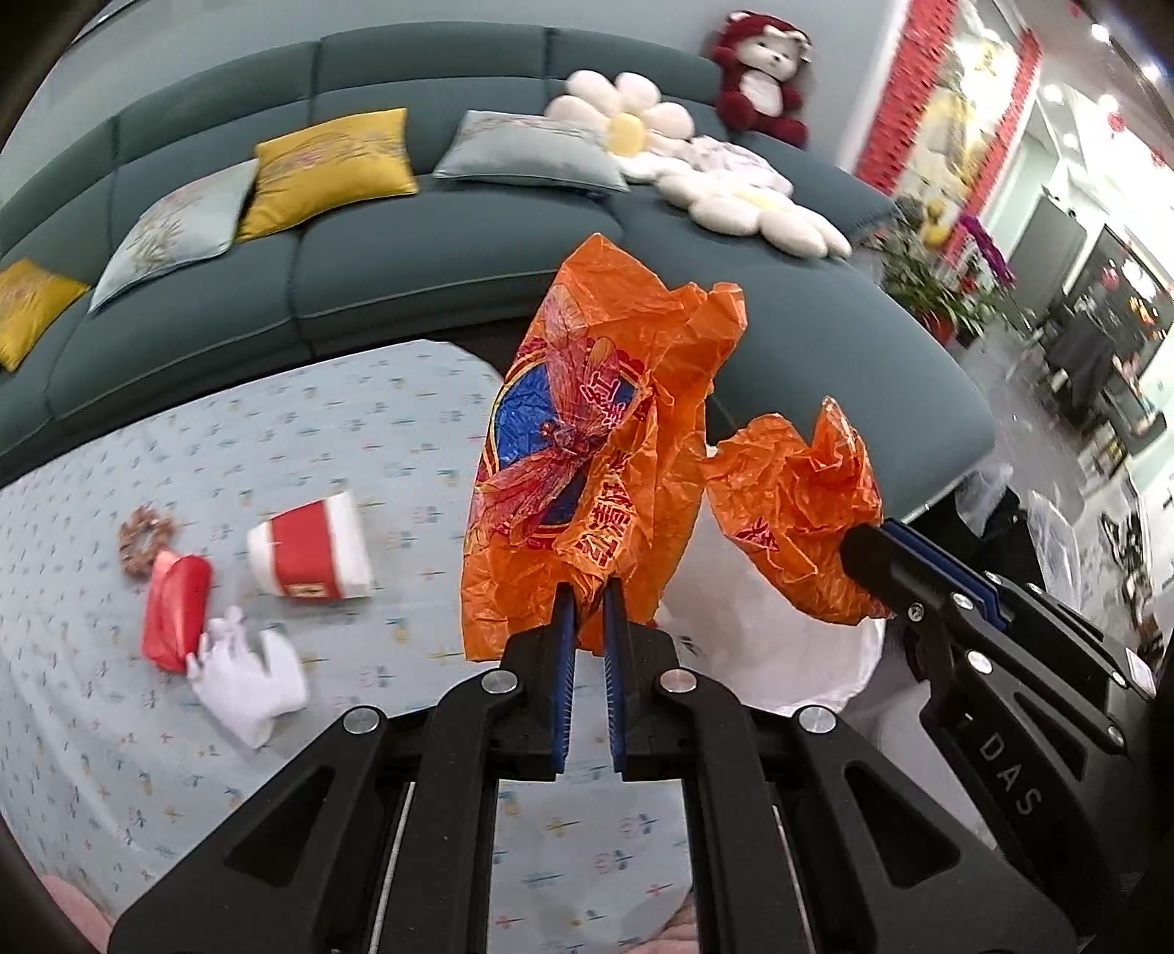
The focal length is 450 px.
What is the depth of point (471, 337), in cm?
114.9
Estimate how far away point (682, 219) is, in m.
0.899
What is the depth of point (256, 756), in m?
0.200
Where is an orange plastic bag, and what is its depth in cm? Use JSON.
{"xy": [588, 492], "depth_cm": 13.4}
